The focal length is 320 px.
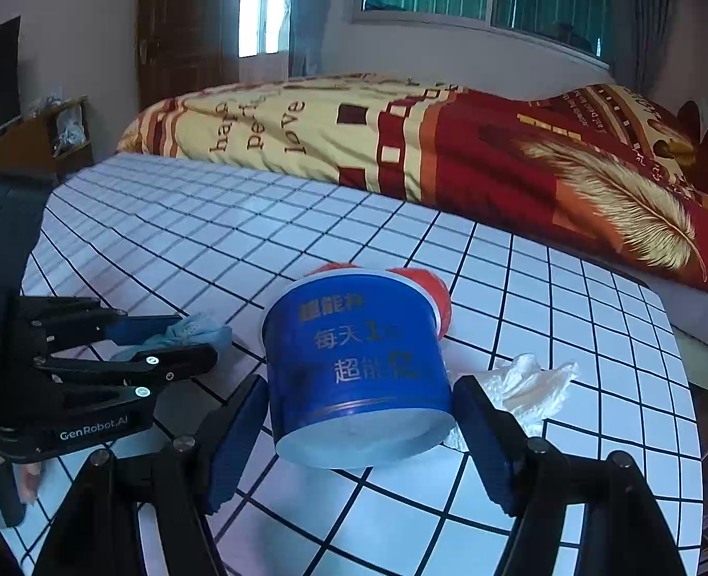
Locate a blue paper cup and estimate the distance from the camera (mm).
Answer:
(356, 349), 99 mm

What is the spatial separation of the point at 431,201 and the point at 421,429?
1.111ft

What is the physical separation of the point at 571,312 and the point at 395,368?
0.744ft

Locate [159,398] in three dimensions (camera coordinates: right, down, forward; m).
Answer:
(-0.125, 0.070, 0.166)

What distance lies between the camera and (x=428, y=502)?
0.13 metres

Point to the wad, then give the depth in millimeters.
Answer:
(196, 328), 174 millimeters

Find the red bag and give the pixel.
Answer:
(439, 297)

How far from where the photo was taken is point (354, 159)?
418 mm

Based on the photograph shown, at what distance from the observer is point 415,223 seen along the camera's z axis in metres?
0.34

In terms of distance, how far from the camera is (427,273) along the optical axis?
0.21 meters

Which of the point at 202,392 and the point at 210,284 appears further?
the point at 210,284

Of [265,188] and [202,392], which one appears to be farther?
[265,188]

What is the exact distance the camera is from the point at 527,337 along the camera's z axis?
213mm

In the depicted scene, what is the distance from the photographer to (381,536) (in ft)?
0.38

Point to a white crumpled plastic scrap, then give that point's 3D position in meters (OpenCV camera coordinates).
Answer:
(526, 385), at (0.085, 0.047, 0.134)

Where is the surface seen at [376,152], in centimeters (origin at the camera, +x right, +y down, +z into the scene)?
(3.0, -18.4, 40.4)

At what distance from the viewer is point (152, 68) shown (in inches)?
56.06

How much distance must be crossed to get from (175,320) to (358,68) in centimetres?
196.8

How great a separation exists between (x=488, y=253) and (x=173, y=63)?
7.956 feet

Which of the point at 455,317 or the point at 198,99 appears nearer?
the point at 455,317

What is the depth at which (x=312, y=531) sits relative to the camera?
0.12m
